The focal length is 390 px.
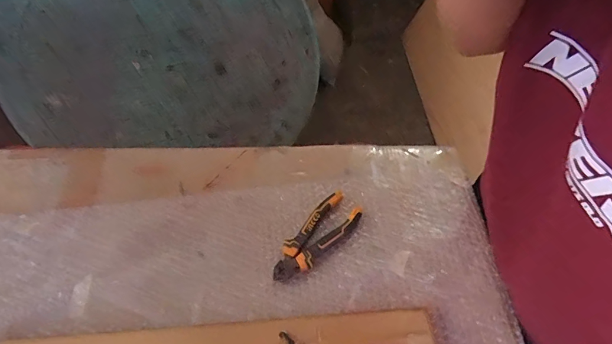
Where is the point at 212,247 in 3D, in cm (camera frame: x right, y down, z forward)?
(-12.5, 10.2, 51.8)

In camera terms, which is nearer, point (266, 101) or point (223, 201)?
point (223, 201)

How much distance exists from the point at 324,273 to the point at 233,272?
4.68 inches

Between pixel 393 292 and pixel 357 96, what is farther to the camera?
pixel 357 96

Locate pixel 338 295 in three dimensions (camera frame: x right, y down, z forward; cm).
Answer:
(4.1, 15.7, 49.3)

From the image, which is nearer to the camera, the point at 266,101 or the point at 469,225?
the point at 469,225

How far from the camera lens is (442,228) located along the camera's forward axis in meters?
0.546

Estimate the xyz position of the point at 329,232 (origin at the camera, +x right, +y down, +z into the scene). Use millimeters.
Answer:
(33, 83, 528)

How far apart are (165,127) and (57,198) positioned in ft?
2.297

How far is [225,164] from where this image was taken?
60.0 cm

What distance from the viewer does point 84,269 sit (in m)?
0.499

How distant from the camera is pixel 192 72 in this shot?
1.091m

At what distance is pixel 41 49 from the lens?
100.3cm

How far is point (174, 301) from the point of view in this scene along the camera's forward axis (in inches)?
19.03

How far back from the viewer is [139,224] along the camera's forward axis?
531 mm

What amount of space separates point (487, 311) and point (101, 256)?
49.9 cm

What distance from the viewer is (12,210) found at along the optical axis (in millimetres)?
537

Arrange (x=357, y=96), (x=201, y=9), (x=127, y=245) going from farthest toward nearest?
(x=357, y=96) → (x=201, y=9) → (x=127, y=245)

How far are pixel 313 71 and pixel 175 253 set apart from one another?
902 mm

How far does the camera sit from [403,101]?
69.08 inches

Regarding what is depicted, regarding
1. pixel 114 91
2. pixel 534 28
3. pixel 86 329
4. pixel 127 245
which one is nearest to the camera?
pixel 534 28

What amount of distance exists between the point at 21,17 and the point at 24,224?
67.7cm

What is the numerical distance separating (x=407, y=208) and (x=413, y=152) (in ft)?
0.359
